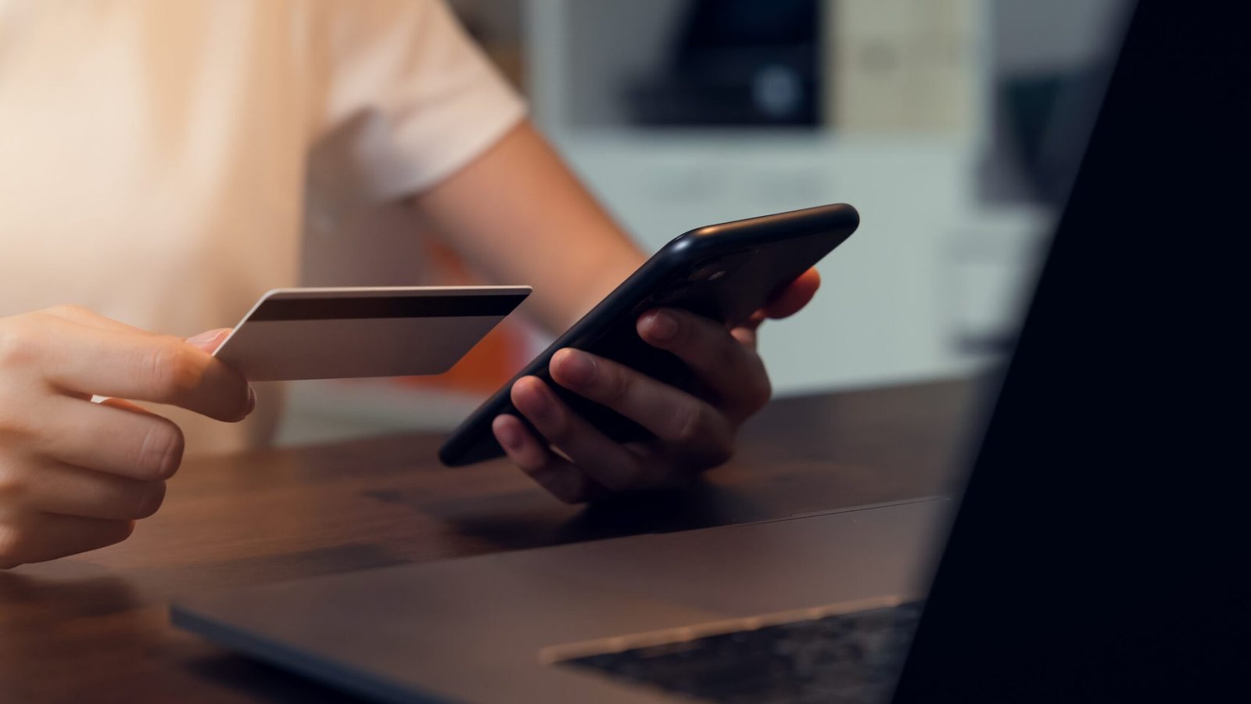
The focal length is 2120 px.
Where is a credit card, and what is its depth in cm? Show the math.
Position in the image: (364, 331)
Endpoints: (214, 353), (529, 293)
Apparent size = sqrt((529 - 214)^2 + (353 - 293)^2) = 321 px
Actual size: about 9.7 cm
Depth = focal length * actual size / apparent size = 2120 * 9.7 / 321 = 64.1 cm
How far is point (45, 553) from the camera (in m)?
0.655
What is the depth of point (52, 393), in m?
0.648
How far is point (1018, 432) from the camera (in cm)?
46.2
